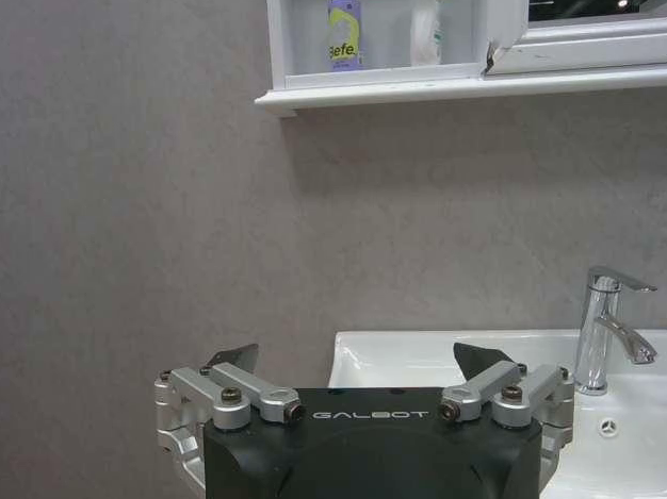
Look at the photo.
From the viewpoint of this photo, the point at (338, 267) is 71.1 cm away.
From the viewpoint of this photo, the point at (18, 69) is 70.4 cm away.
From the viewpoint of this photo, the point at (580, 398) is 61.7 cm away.
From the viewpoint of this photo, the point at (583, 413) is 59.3 cm away.
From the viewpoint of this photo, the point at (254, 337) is 75.9 cm away.
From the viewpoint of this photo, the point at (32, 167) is 73.7 cm away.
